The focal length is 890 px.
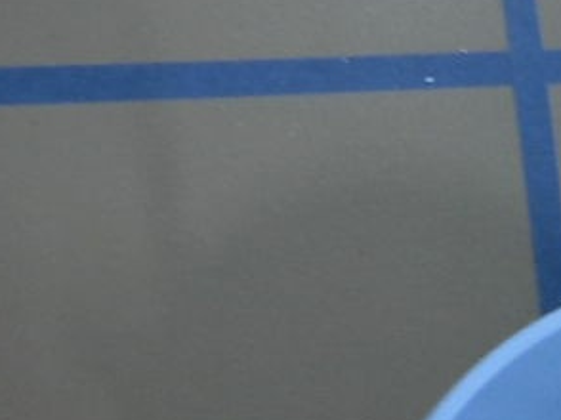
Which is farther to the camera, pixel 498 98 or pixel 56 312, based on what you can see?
pixel 498 98

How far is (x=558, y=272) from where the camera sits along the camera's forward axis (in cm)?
23.5

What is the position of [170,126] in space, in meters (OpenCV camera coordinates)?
(-0.028, -0.021, 0.226)

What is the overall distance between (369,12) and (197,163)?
0.063 metres

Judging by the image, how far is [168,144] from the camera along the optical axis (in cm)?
22.5

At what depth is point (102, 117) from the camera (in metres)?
0.224

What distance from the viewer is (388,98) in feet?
0.772

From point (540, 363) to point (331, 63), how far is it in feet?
0.310

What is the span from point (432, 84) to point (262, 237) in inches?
2.45

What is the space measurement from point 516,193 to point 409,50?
0.048 metres

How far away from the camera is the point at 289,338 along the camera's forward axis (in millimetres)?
222

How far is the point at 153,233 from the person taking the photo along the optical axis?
22.1 cm

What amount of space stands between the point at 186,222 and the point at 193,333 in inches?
1.09

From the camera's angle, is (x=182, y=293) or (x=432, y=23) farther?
(x=432, y=23)

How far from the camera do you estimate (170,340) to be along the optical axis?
218mm

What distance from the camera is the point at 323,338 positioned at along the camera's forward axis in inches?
8.79

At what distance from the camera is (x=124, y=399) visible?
21.5cm

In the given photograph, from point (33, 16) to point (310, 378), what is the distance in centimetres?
11.5

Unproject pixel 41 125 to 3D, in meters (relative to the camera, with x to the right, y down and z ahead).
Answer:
(-0.060, -0.021, 0.221)

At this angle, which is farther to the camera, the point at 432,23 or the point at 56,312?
the point at 432,23

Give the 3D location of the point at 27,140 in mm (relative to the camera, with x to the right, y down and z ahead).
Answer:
(-63, -17, 220)
